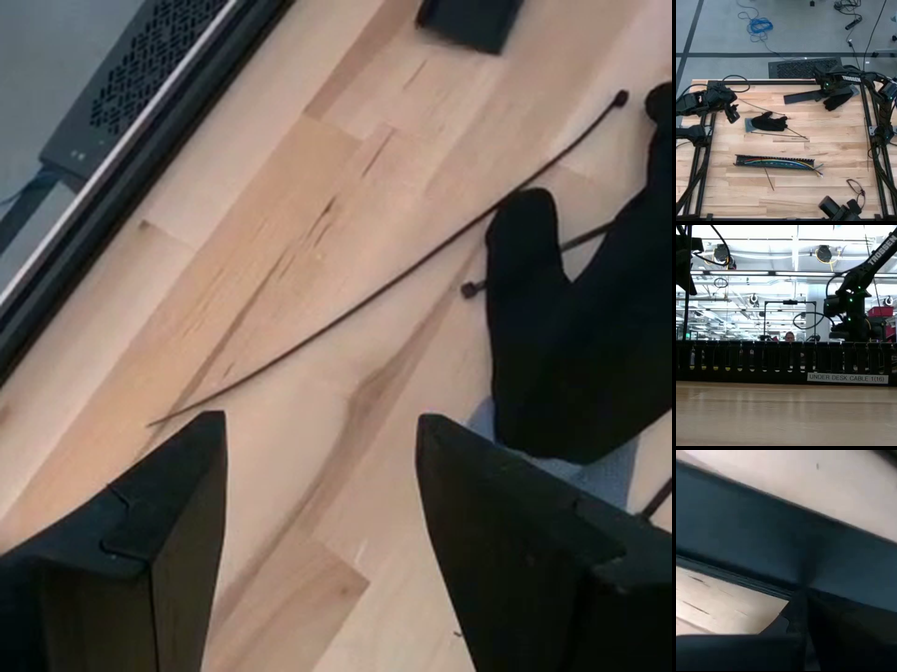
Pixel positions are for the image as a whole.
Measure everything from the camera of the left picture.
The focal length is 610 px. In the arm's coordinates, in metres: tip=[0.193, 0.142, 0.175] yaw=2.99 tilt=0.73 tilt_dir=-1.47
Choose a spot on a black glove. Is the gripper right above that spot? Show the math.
Black glove: at (660, 280)
Where the gripper would land: (386, 520)
Error right in the image: about 0.124 m
Error up in the image: about 0.095 m
Image right, in the arm's axes = (cos(yaw), sin(yaw)) = (cos(2.99), sin(2.99)) = (-0.989, 0.151)
Image up, in the arm's axes = (-sin(yaw), cos(yaw)) = (-0.151, -0.989)
Move = error right * image right + error up * image up = 0.124 * (-0.989, 0.151) + 0.095 * (-0.151, -0.989) = (-0.137, -0.075) m
Target = tip + move = (0.193, 0.142) + (-0.137, -0.075) = (0.056, 0.067) m
Distance to move = sqrt((-0.137)^2 + (-0.075)^2) = 0.156 m
Lined up (within 0.02 m)? 0.156 >= 0.02, so no
